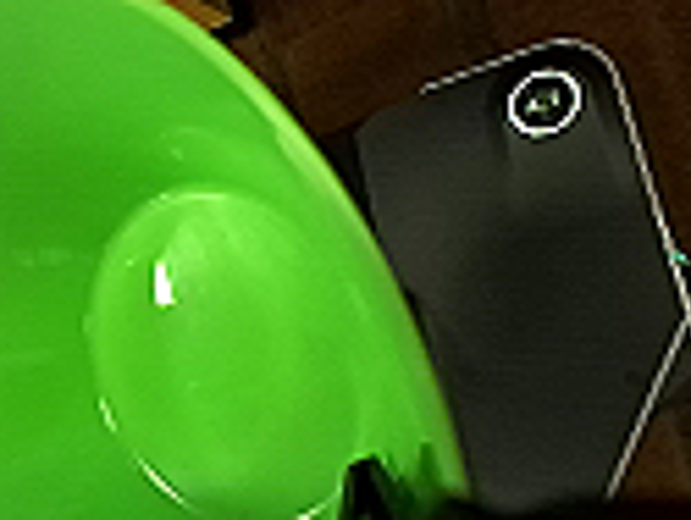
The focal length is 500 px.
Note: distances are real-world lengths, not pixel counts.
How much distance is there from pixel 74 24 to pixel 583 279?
0.402 m

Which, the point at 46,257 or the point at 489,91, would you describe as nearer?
the point at 46,257

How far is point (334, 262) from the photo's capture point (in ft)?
0.428

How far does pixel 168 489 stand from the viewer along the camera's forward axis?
16.6 centimetres

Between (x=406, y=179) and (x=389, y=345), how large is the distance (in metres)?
0.406

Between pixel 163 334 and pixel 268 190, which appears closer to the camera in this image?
pixel 268 190

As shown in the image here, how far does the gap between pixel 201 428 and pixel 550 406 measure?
34.4cm

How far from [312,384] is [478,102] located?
378 mm

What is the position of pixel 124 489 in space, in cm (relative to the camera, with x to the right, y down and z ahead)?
(-7.5, 7.8, 16.4)

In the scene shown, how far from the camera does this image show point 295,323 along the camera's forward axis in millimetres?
150

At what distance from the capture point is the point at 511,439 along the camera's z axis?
0.437m

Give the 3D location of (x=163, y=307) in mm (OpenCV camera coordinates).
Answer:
(-62, 16, 166)

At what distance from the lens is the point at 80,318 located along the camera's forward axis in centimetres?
17.1

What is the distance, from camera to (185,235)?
16.3cm

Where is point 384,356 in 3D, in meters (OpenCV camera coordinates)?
(0.008, 0.021, 0.107)

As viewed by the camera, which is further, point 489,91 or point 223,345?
point 489,91

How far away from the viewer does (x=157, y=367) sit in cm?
16.7

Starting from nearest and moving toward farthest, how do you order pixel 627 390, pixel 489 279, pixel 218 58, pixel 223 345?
pixel 218 58
pixel 223 345
pixel 627 390
pixel 489 279

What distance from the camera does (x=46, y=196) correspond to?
0.505ft

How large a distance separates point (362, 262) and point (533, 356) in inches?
15.02

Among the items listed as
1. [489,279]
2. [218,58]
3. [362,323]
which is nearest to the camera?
[218,58]

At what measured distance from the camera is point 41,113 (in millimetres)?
136
